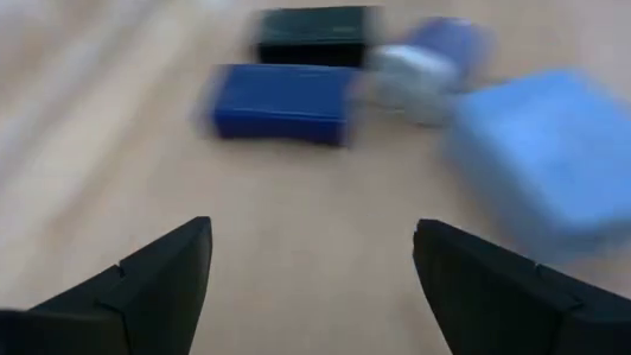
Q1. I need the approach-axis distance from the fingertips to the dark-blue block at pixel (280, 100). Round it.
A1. Approx. 0.06m.

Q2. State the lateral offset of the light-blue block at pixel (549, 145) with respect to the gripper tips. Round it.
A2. Just about 0.07m right.

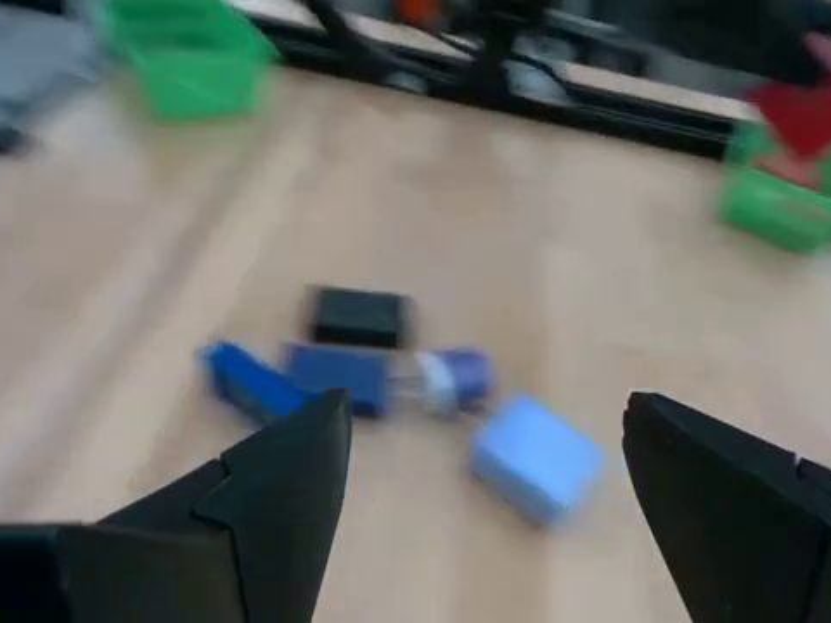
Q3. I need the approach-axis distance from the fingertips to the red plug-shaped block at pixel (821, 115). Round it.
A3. Approx. 0.22m.

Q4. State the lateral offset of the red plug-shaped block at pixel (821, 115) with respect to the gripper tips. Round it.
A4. Just about 0.20m right.

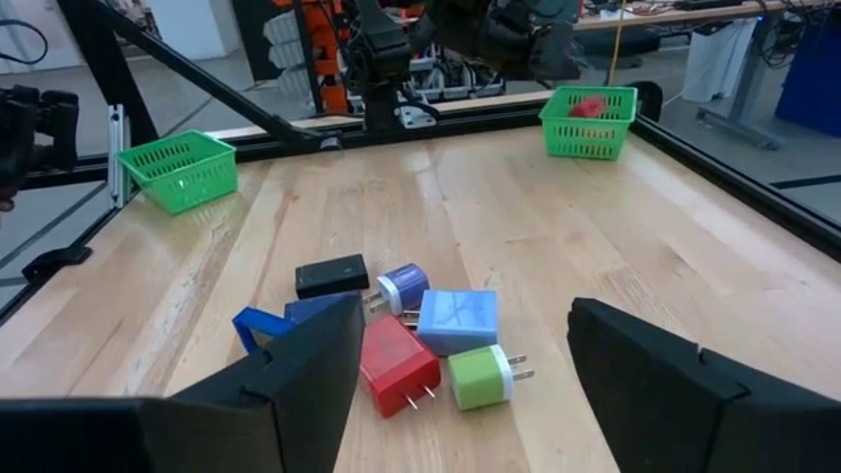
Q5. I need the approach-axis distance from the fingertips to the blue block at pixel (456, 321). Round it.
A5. Approx. 0.16m.

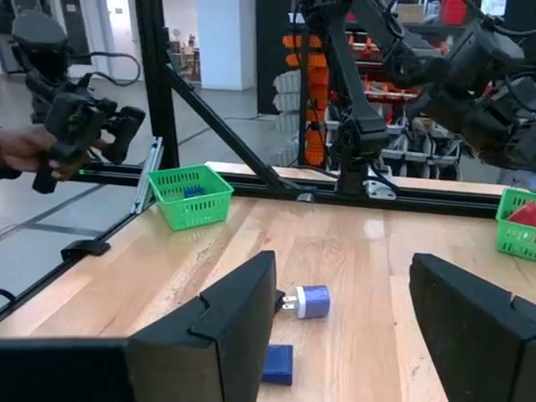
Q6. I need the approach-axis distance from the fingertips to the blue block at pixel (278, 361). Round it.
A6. Approx. 0.16m.

